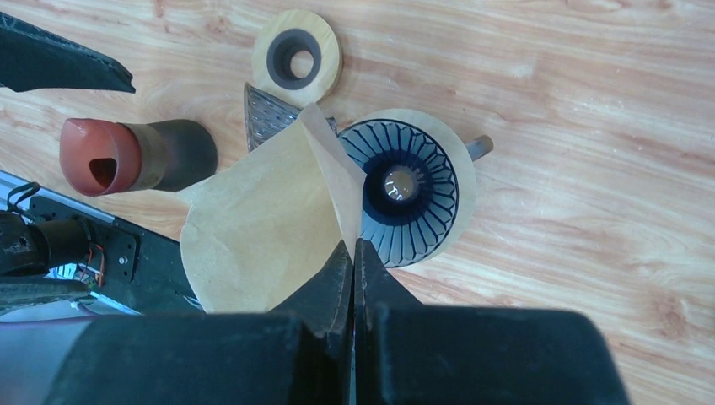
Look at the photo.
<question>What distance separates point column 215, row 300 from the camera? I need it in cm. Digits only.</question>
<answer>15.5</answer>
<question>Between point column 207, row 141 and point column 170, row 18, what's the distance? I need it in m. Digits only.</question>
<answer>0.158</answer>
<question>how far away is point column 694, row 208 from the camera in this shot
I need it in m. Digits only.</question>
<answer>0.313</answer>
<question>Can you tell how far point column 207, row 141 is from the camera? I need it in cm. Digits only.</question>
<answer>43.2</answer>
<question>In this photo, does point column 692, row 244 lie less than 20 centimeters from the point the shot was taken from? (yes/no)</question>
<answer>No</answer>
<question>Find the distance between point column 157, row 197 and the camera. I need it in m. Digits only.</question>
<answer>0.475</answer>
